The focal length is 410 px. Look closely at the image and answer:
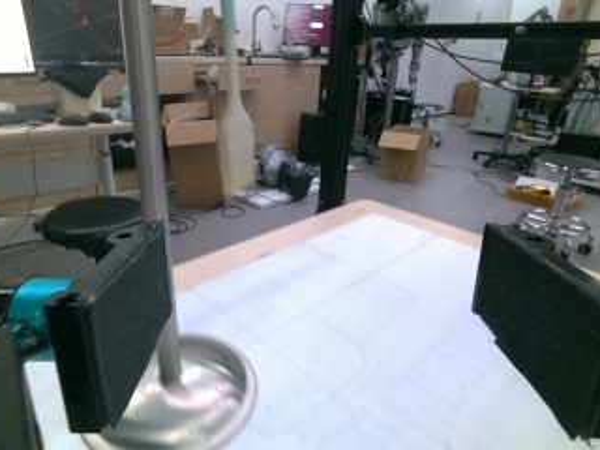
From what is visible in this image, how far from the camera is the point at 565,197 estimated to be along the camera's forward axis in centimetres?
214.5

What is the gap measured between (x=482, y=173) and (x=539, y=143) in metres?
1.036

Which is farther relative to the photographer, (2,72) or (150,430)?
(2,72)

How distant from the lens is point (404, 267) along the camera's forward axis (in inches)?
22.97

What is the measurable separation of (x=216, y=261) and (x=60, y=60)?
152.6 cm

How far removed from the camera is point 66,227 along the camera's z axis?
3.675 ft

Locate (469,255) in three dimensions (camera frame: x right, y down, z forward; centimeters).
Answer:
(25.6, 4.7, 62.7)

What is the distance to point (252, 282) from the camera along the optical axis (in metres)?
0.527

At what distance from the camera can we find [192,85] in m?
2.710

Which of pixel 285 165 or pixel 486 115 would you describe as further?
pixel 486 115

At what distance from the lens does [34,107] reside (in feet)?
5.200

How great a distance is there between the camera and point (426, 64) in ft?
15.092

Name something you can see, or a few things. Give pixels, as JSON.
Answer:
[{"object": "spatula", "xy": [237, 141]}]

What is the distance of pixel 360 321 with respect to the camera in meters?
0.462

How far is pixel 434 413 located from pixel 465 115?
5377mm

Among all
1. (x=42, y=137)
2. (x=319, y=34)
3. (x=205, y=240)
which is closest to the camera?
(x=42, y=137)

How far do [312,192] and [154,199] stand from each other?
2451 mm

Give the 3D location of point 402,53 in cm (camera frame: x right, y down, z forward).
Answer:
(85.9, -145.1, 346.7)
